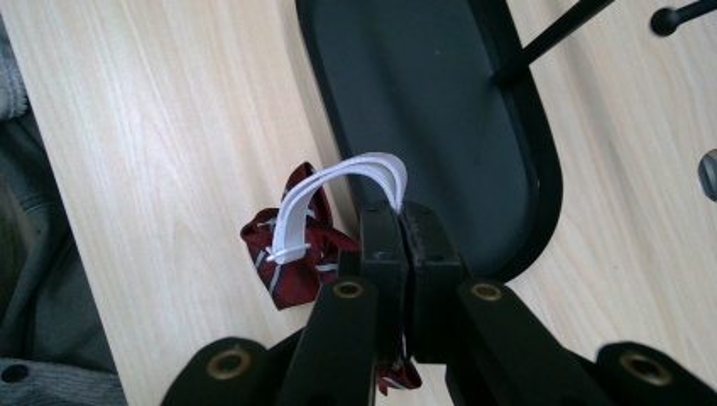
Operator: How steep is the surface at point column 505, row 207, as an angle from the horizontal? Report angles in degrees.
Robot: approx. 1°
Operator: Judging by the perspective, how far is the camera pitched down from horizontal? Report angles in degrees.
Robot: approx. 82°
